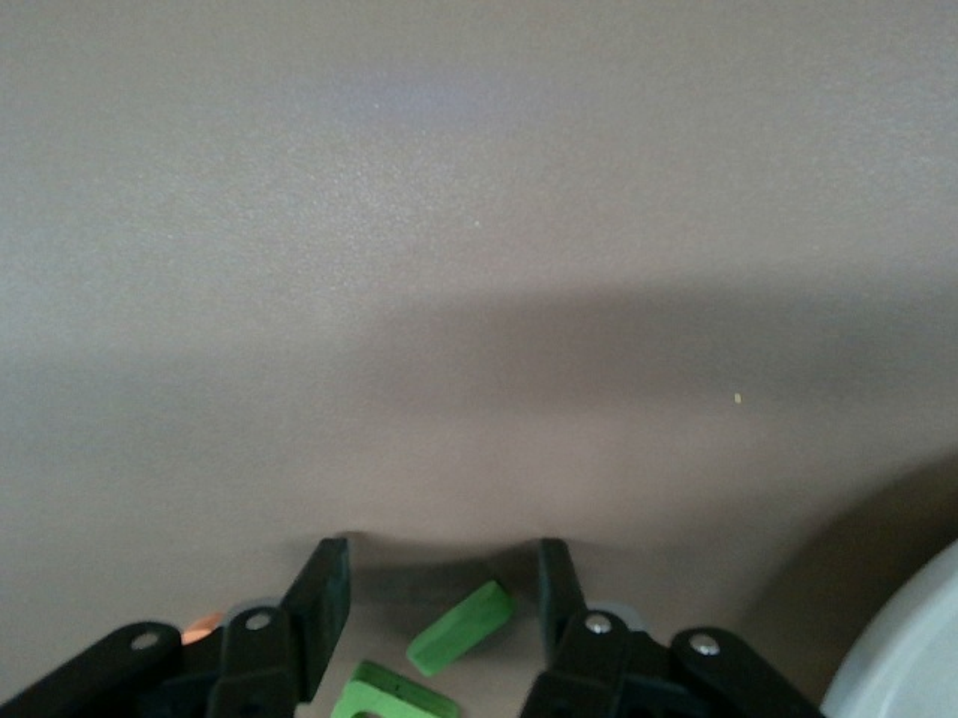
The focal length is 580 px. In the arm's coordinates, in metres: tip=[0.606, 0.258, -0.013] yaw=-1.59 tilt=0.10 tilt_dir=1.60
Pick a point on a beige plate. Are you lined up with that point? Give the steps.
Beige plate: pixel (906, 657)
Spot straight below the gripper: (444, 572)
Gap right in the picture ≈ 0.103 m
Gap up in the picture ≈ 0.002 m
Picture right, in the arm's axes = (cos(yaw), sin(yaw)) = (cos(-1.59), sin(-1.59)) = (-0.019, -1.000)
Picture up, in the arm's axes = (-sin(yaw), cos(yaw)) = (1.000, -0.019)
Move = gap right × picture right + gap up × picture up = 0.103 × (-0.019, -1.000) + 0.002 × (1.000, -0.019) = (0.000, -0.103) m
New position = tip + move = (0.606, 0.258) + (0.000, -0.103) = (0.606, 0.155) m
Length of the move = √(0.000² + (-0.103)²) = 0.103 m
Lined up (within 0.02 m)? 0.103 ≥ 0.02, so no
